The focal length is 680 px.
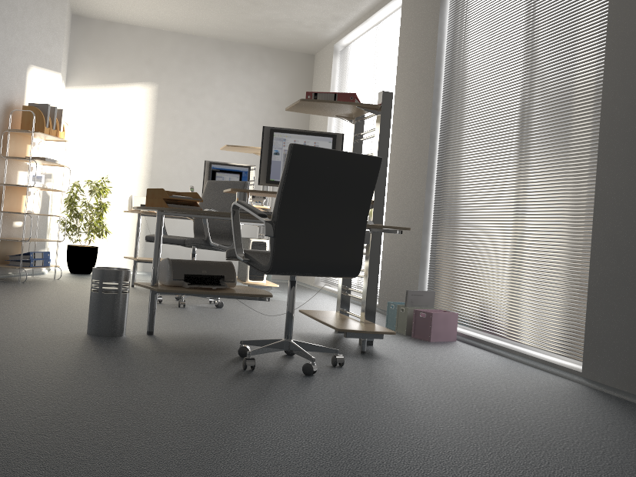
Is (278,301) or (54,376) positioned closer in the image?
(54,376)

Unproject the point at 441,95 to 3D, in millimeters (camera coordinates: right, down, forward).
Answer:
(991, -1156, 5455)

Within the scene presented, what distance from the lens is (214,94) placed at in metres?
8.50

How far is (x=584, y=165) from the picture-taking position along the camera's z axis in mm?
3726

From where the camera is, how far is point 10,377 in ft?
8.83

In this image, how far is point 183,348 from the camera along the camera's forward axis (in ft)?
11.8

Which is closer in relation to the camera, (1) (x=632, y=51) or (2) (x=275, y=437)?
(2) (x=275, y=437)

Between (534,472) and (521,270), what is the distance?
7.64 ft

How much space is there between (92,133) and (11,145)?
1.75 metres

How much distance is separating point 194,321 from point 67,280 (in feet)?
8.92

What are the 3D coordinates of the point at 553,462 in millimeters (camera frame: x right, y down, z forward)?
(738, 702, 2150)

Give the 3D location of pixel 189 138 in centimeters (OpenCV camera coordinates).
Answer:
(-159, -123, 843)

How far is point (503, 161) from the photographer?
14.8ft

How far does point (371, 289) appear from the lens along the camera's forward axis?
418 cm

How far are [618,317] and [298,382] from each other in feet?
5.24

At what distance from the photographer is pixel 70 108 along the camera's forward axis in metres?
8.02

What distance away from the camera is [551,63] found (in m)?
4.08

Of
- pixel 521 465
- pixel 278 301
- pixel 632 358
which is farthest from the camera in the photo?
pixel 278 301

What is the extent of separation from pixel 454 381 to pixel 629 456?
1092 mm

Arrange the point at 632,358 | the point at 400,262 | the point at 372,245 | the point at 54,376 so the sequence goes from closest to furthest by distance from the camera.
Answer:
1. the point at 54,376
2. the point at 632,358
3. the point at 372,245
4. the point at 400,262

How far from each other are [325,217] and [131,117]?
18.7 ft

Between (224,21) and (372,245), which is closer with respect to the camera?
(372,245)

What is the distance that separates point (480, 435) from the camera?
239 centimetres
